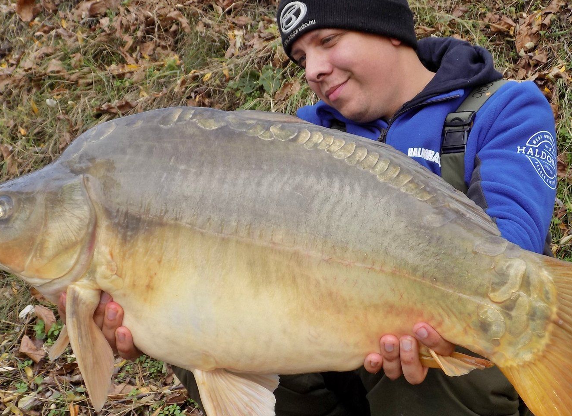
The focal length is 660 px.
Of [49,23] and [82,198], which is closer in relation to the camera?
[82,198]

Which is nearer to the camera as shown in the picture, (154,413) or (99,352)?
(99,352)

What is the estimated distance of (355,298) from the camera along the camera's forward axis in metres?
1.37

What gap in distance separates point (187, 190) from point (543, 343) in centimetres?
81

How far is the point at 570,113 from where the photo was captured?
3023 mm

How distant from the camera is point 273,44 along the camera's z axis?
152 inches

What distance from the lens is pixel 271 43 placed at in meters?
3.88

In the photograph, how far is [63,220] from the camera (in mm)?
1532

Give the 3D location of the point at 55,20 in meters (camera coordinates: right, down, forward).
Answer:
(-1.67, -1.37, 4.86)

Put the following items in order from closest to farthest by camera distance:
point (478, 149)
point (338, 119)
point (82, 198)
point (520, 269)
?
point (520, 269) → point (82, 198) → point (478, 149) → point (338, 119)

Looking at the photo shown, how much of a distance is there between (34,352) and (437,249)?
2419 mm

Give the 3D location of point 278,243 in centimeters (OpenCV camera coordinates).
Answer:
(-2, 8, 141)

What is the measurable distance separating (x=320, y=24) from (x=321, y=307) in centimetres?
106

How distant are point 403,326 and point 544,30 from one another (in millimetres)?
2537

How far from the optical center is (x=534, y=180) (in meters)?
1.77

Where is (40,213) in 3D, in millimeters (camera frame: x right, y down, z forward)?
(-570, 12, 1554)

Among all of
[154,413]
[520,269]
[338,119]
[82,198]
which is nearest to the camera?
[520,269]

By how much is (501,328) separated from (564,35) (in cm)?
253

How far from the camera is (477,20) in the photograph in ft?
11.5

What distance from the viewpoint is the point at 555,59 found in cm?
326

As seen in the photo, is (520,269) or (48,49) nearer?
(520,269)

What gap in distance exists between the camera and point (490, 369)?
5.33ft

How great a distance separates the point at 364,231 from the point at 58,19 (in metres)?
4.19
